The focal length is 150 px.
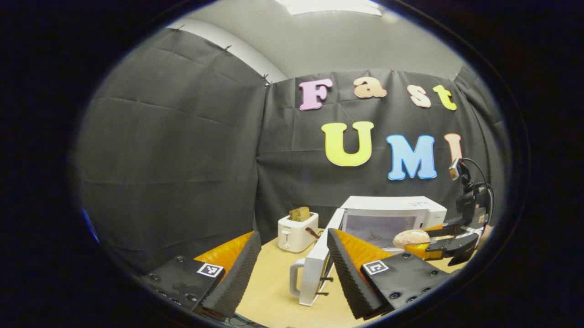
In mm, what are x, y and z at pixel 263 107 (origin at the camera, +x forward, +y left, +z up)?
(1215, 259, 625)

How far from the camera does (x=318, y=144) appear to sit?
973 millimetres

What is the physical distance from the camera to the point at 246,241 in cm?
11.7

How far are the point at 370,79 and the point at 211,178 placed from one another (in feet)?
4.825

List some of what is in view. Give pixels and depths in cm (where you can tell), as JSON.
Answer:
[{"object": "toaster", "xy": [296, 230], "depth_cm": 55.7}, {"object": "roll", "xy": [411, 238]}]

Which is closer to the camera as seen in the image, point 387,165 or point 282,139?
point 387,165

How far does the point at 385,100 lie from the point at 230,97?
115.1cm

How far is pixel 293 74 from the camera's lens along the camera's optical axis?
96.40 inches

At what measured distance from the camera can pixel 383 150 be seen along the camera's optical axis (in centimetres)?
79.1

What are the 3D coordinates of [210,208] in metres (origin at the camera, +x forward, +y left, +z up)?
(0.724, 0.479, -0.273)

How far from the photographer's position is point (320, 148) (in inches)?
37.83

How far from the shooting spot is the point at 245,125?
1.018 meters

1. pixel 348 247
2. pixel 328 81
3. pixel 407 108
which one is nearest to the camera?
pixel 348 247

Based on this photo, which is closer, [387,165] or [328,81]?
[387,165]

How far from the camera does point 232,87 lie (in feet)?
2.956

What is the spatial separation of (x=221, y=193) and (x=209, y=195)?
0.084 metres

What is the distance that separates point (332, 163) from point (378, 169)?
1.006 ft

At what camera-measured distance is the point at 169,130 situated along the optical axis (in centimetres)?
54.0
